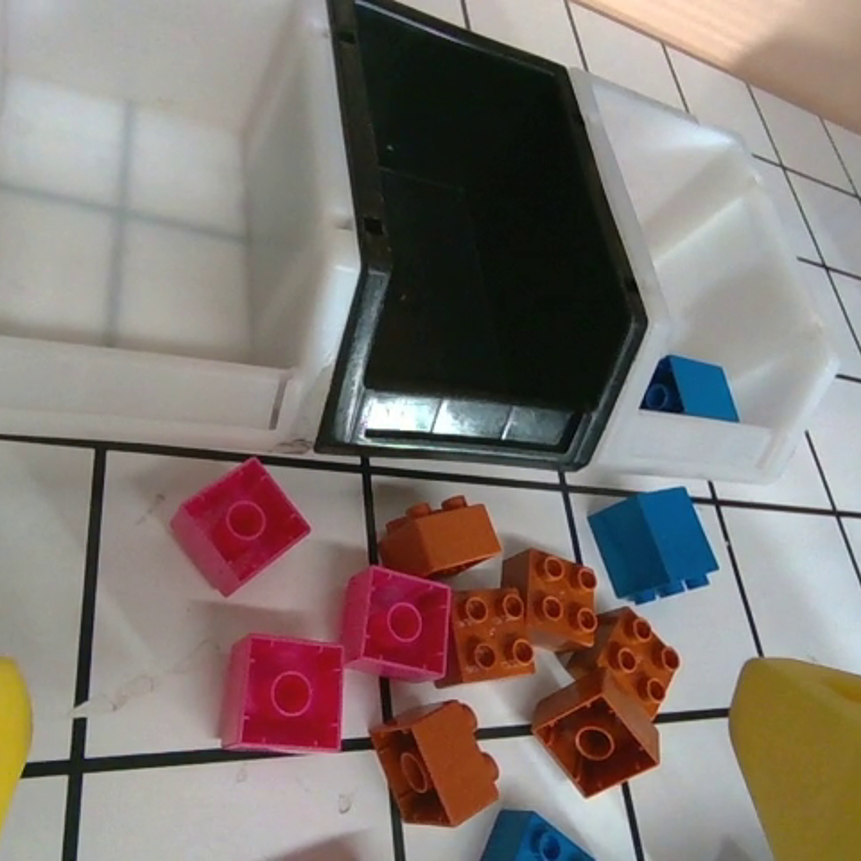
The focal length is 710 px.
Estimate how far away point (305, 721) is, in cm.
21.2
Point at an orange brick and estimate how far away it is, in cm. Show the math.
Pixel: (429, 542)
Endpoints: (380, 552), (492, 527)
Size in the image = √((492 - 380)² + (552 - 527)²) = 115 px
Real size ≈ 4.2 cm
Distance from the camera = focal length · real size / size in the image = 710 · 4.2 / 115 = 25.9 cm
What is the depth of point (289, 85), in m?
0.269
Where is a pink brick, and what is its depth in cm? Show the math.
Pixel: (241, 521)
Endpoints: (192, 559), (281, 491)
Size in the image = √((281 - 192)² + (559 - 491)²) = 112 px
Real size ≈ 3.6 cm
Distance from the camera = focal length · real size / size in the image = 710 · 3.6 / 112 = 22.8 cm
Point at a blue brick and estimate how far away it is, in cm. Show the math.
Pixel: (655, 551)
Endpoints: (636, 495), (671, 595)
Size in the image = √((671 - 636)² + (595 - 495)²) = 106 px
Real size ≈ 4.3 cm
Distance from the camera = focal length · real size / size in the image = 710 · 4.3 / 106 = 28.8 cm
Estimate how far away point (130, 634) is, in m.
0.220
